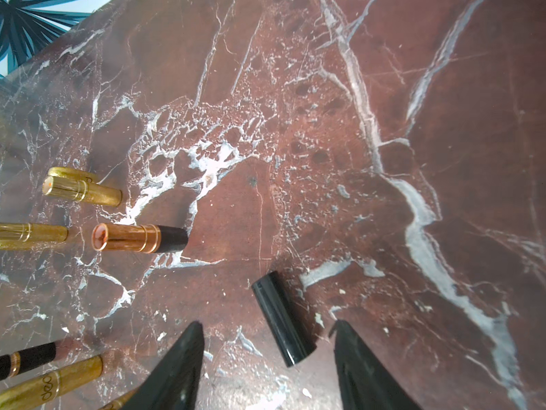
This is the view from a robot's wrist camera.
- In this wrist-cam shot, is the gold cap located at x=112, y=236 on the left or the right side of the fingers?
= left
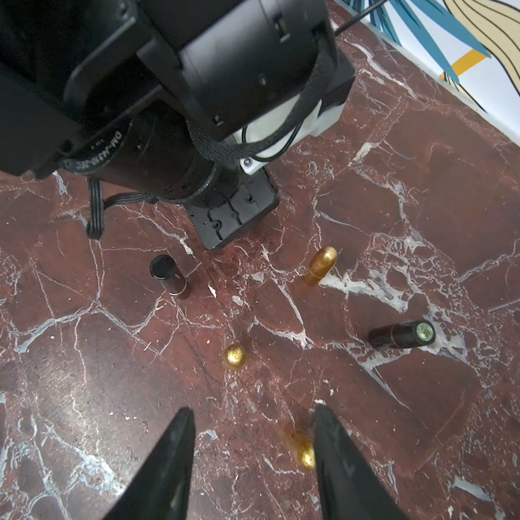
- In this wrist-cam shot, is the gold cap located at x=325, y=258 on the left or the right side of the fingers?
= right
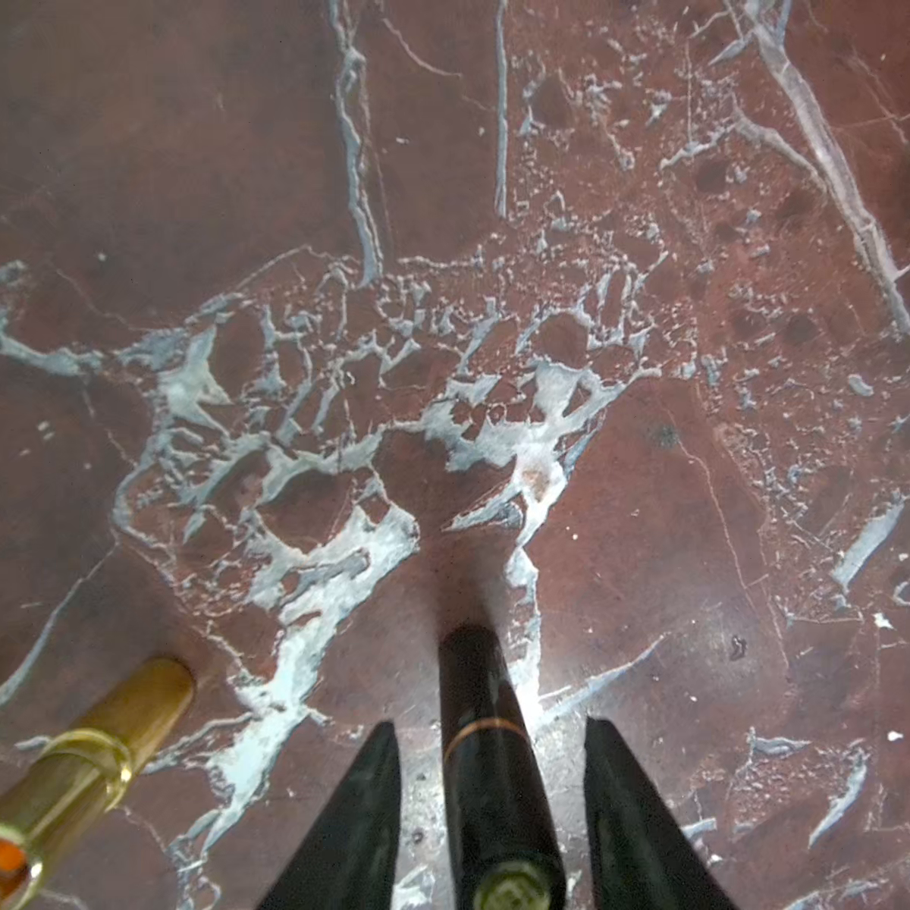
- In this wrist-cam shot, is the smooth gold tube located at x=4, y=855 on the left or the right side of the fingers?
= left
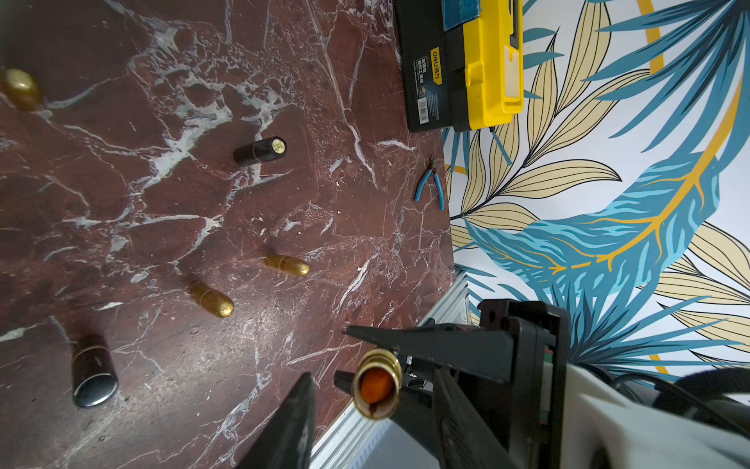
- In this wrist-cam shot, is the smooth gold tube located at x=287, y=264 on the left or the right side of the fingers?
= left
